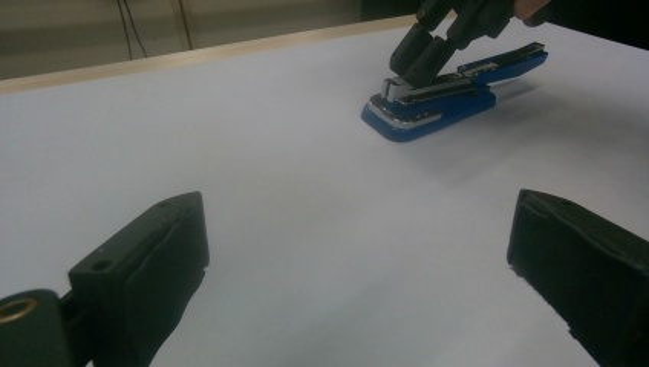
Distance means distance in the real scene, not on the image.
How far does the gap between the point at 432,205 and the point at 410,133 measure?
0.075 meters

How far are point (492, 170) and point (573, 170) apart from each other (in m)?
0.066

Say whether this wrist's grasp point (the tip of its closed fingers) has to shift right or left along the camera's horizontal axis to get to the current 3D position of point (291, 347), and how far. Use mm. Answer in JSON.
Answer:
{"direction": "left", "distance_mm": 25}

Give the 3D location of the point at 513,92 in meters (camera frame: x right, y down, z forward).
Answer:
(0.200, -0.097, 0.350)

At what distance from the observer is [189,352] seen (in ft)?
0.487

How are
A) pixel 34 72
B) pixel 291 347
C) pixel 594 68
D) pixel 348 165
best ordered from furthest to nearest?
pixel 34 72 > pixel 594 68 > pixel 348 165 > pixel 291 347

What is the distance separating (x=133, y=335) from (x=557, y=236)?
9.1 cm

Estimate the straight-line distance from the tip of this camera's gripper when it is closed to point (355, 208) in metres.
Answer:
0.105

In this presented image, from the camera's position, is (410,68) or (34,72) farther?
(34,72)

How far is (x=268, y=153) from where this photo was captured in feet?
0.843

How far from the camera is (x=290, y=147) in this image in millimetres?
265

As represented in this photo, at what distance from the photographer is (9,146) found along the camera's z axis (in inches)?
9.90

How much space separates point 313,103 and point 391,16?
119.5 centimetres

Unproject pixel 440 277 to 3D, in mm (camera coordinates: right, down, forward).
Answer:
(63, 52, 182)

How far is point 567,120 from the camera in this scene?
1.028 feet

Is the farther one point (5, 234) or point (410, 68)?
point (410, 68)

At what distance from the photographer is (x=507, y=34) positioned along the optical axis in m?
0.485

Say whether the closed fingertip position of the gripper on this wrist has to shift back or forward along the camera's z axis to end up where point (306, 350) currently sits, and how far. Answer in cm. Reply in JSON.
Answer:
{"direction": "forward", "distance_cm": 3.8}

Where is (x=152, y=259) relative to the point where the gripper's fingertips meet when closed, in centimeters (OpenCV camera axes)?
(-4.5, 0.8, -4.5)

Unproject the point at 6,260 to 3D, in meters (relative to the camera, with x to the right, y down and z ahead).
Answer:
(-0.173, 0.042, 0.179)

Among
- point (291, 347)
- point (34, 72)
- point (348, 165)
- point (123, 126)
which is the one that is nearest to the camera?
point (291, 347)

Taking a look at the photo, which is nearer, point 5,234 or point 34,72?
point 5,234

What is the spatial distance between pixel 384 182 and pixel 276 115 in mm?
122

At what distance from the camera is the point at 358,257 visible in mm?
189

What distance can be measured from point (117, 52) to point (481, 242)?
56.47 inches

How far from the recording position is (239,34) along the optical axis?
1.472 m

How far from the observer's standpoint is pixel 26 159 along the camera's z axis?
0.789 ft
